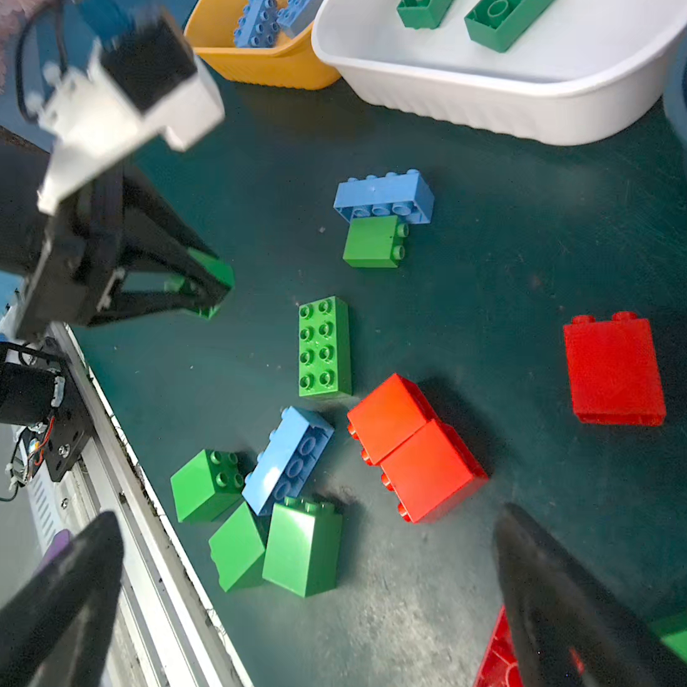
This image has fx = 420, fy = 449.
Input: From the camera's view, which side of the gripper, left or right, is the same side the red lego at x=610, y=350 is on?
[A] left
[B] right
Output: [B] right
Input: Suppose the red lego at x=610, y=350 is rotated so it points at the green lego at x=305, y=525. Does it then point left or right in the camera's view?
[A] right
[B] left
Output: [B] left
